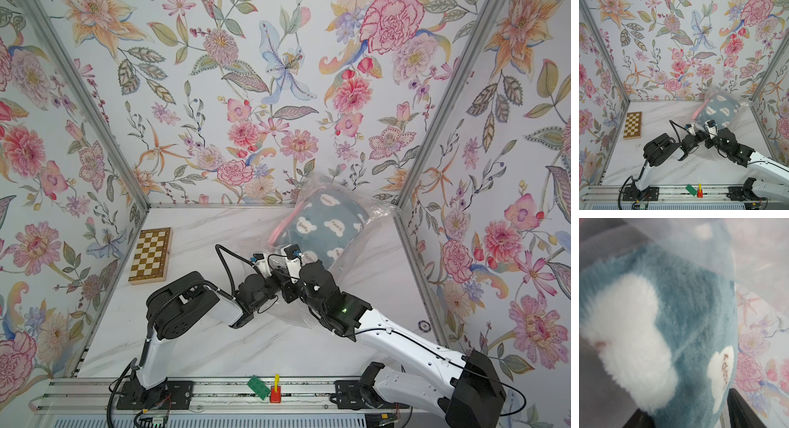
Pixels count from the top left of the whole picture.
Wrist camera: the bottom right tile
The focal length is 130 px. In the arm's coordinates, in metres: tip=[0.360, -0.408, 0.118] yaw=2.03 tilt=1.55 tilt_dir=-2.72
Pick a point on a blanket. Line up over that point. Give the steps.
Blanket: at (682, 313)
Going straight down, the gripper lands at: (594, 426)
Offset right in the image ≈ -0.061 m, after correcting for the viewing angle (in raw pixels, the point is right of the landing spot)
Offset up in the image ≈ 0.001 m
Image right, in the arm's axes = (cos(yaw), sin(yaw)) = (cos(2.03), sin(2.03)) = (-0.443, 0.896)
Image up, in the arm's axes = (-sin(yaw), cos(yaw)) = (-0.896, -0.443)
Move = offset right * image right + offset up * image up = -0.061 * (-0.443, 0.896) + 0.001 * (-0.896, -0.443) = (0.026, -0.055) m
Goal = tip + move = (0.360, -0.408) + (0.026, -0.055) = (0.386, -0.463) m
Distance to move = sqrt(0.026^2 + (-0.055)^2) = 0.061 m
Already lined up (within 0.02 m)? 0.061 >= 0.02, so no
